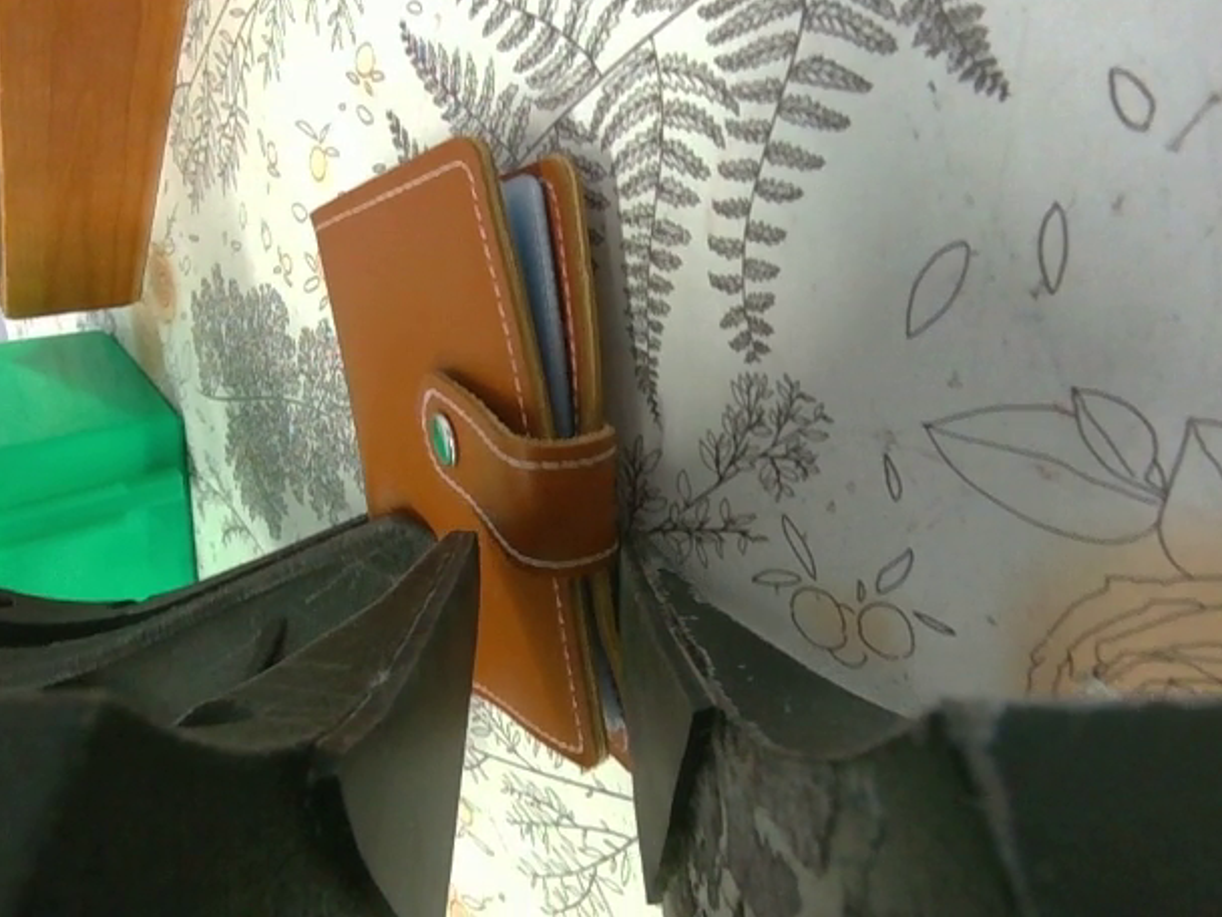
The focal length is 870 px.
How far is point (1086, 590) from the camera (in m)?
0.10
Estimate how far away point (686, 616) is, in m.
0.10
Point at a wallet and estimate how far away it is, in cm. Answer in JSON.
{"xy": [463, 294], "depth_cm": 14.4}
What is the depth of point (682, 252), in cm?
13.0
